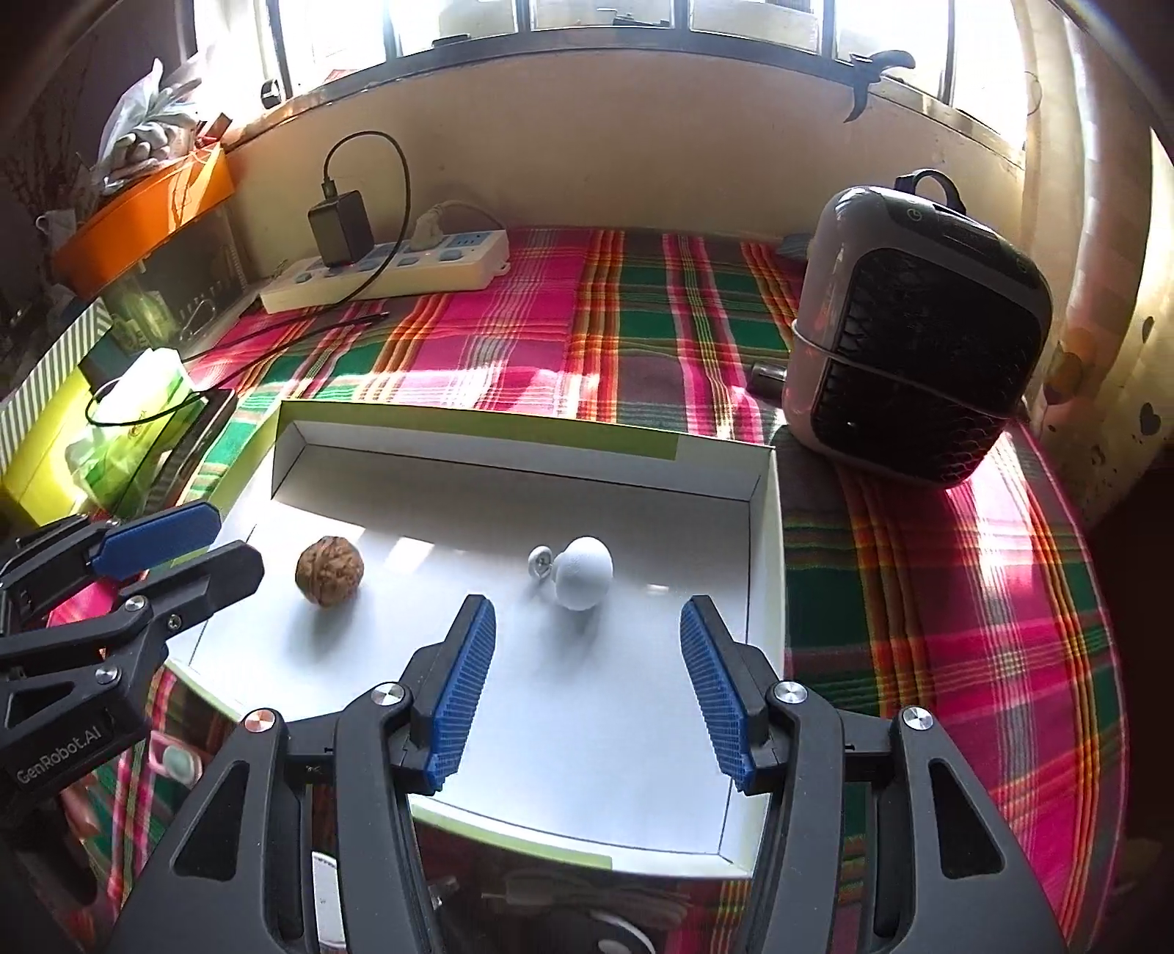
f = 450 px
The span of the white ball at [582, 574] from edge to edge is 0.020 meters.
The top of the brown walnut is 0.025 meters above the tabletop.
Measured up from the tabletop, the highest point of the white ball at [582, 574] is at 0.027 meters.
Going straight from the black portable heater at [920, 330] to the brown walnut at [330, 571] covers 0.245 meters.
